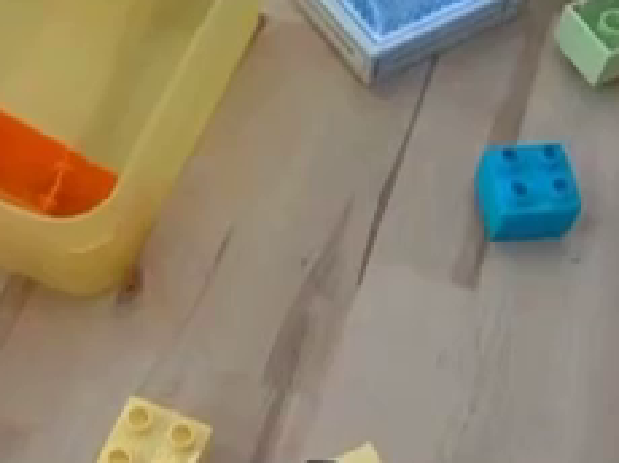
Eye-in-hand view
<question>Sorting the small yellow block at (152, 450) and the blue block at (528, 192) by pixel x in ascending order, which comes first, the small yellow block at (152, 450) or the blue block at (528, 192)?</question>
<answer>the small yellow block</answer>
<question>Suppose the small yellow block at (152, 450) stays put and the blue block at (528, 192) gets nudged toward it. Seen from the camera, does the blue block at (528, 192) slide right or left?</question>
<answer>left</answer>
